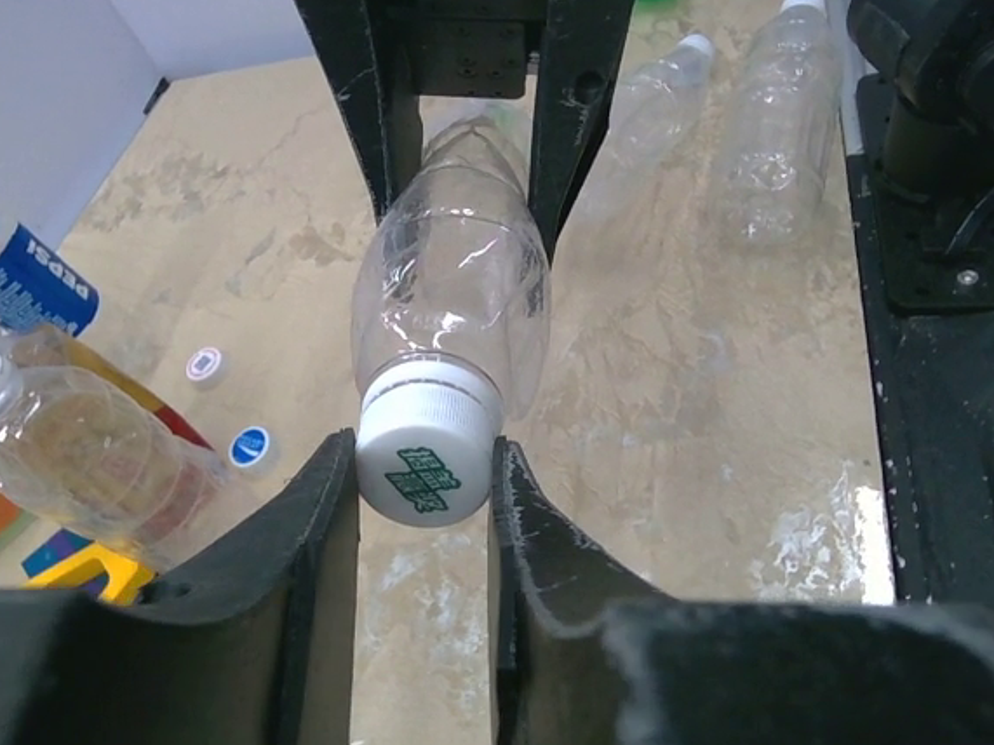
Q1. If the robot picked up the white cap at pixel (x=434, y=416) and carried it to the blue cap at pixel (x=251, y=442), would that object end up farther from the camera or closer to it than where it started? Answer in JSON.
A1. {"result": "farther"}

Q2. Would translating the blue cap at pixel (x=251, y=442) in the image's +x direction increase its horizontal distance from the gripper? Answer in JSON.
A2. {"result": false}

Q3. Compared with the blue cap at pixel (x=251, y=442), which side is the white cap at pixel (x=434, y=416) on in the image, left or right? Answer in JSON.
A3. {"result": "right"}

